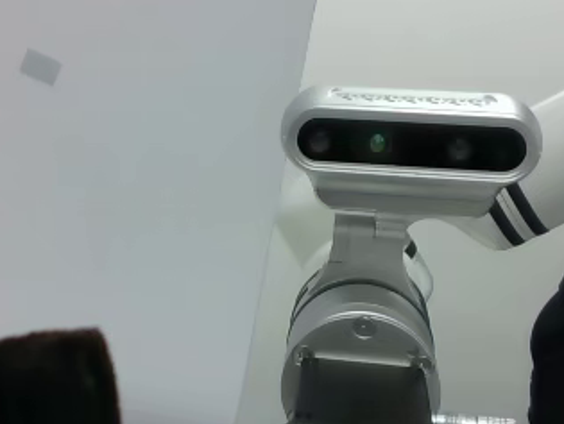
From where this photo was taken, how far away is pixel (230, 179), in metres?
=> 0.837 m
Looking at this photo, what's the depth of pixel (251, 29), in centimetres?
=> 82.9 cm
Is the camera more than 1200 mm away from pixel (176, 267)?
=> no
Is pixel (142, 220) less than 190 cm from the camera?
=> yes
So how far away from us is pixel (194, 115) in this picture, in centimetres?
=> 83.5 cm
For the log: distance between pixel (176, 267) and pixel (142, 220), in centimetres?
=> 4.5 cm
